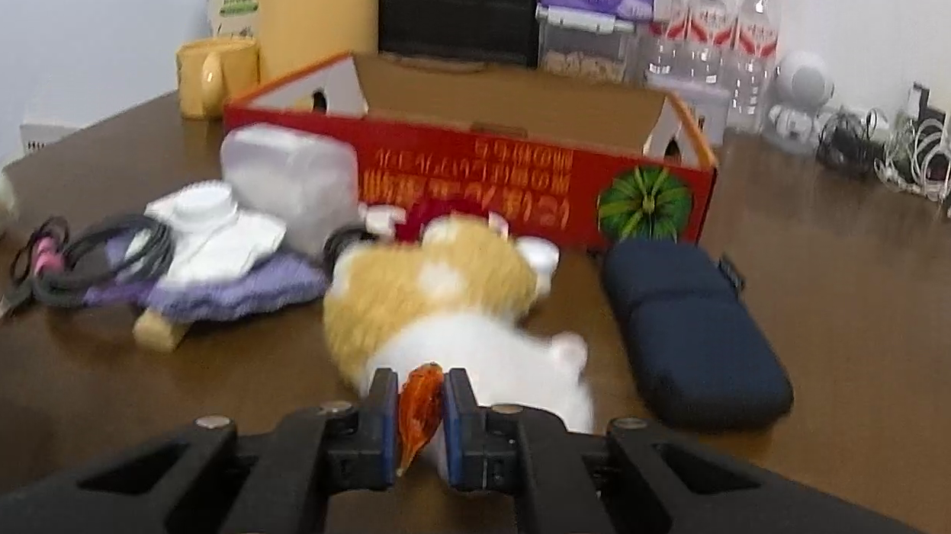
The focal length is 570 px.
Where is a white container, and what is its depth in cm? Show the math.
Pixel: (289, 180)
Edge pixels: (264, 213), (327, 137)
Size in pixels = √((327 - 264)² + (213 - 137)²) = 99 px
Actual size ≈ 5.8 cm
Distance = focal length · actual size / size in pixels = 570 · 5.8 / 99 = 33.4 cm
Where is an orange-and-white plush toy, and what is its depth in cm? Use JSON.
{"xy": [449, 302], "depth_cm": 20.9}
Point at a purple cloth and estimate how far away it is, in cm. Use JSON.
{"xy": [236, 286], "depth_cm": 27.0}
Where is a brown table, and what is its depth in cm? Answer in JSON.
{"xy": [876, 309], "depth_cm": 29.8}
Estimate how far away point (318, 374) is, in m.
0.24
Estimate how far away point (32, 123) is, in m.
1.14
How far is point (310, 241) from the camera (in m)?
0.32
